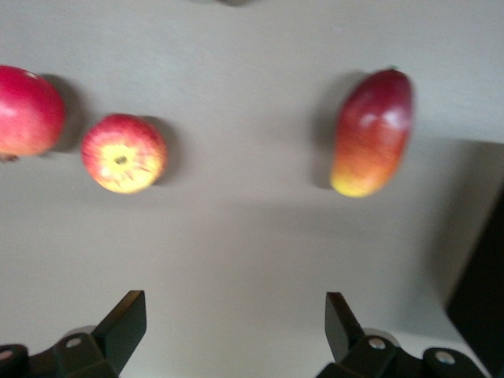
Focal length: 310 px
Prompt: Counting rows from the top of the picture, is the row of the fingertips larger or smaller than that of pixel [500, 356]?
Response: The row number is smaller for the fingertips.

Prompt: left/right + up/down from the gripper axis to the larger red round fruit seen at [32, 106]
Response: In the tool frame, pointing the fingers straight at the larger red round fruit seen at [32, 106] calls for a shift of 18.0 cm to the left and 12.7 cm up.

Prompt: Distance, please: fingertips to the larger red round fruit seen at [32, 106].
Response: The distance from the fingertips to the larger red round fruit seen at [32, 106] is 24.5 cm.

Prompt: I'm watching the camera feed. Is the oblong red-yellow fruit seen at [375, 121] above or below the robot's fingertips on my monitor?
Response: In the image, the oblong red-yellow fruit seen at [375, 121] is above the robot's fingertips.

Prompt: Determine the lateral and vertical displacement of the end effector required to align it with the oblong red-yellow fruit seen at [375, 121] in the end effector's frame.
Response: The alignment correction needed for the oblong red-yellow fruit seen at [375, 121] in the gripper's own frame is 11.5 cm to the right and 11.4 cm up.

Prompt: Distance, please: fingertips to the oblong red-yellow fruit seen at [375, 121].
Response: The distance from the fingertips to the oblong red-yellow fruit seen at [375, 121] is 19.6 cm.

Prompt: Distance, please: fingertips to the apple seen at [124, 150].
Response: The distance from the fingertips to the apple seen at [124, 150] is 17.7 cm.

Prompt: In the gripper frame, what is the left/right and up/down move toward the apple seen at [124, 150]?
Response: The alignment correction needed for the apple seen at [124, 150] in the end effector's frame is 10.4 cm to the left and 9.0 cm up.

